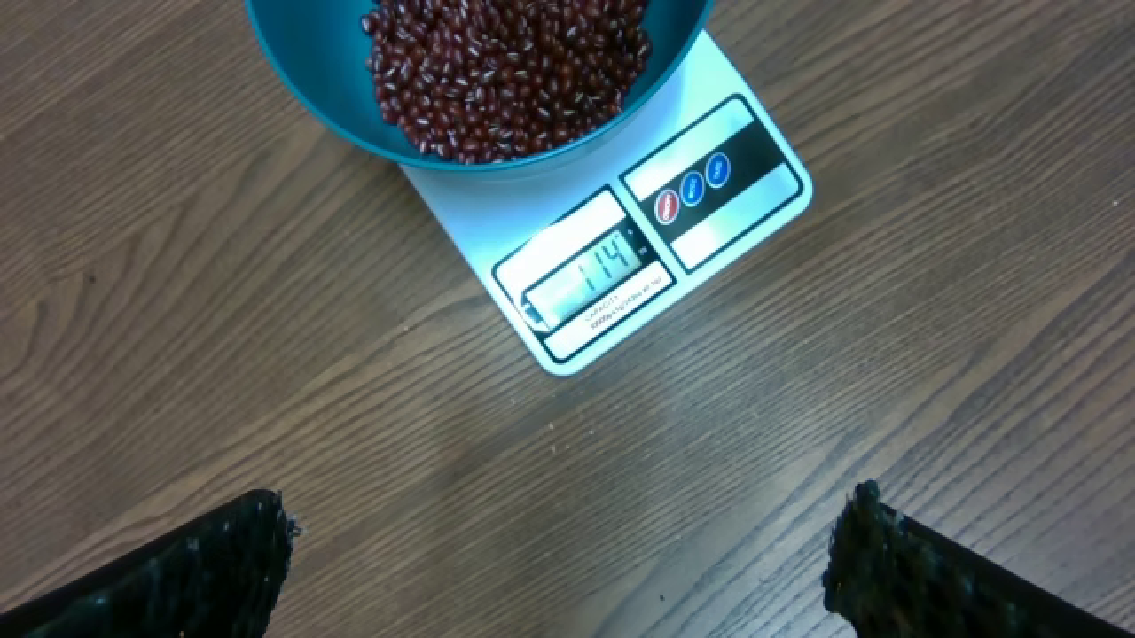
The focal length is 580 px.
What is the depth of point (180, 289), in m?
0.299
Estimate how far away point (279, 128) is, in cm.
30.1
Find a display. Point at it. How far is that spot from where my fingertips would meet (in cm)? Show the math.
Where the fingertips would meet: at (564, 524), depth: about 9.5 cm
Display: at (609, 263), depth: about 26.8 cm
Ahead = object depth - fingertip depth = 26.8 - 9.5 = 17.3 cm
Right of the fingertips: about 1.9 cm
Down from the fingertips: about -6.1 cm
Distance = sqrt(ahead^2 + right^2 + down^2) = sqrt(17.3^2 + 1.9^2 + (-6.1)^2) = 18.4 cm
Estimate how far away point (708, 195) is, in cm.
26.6
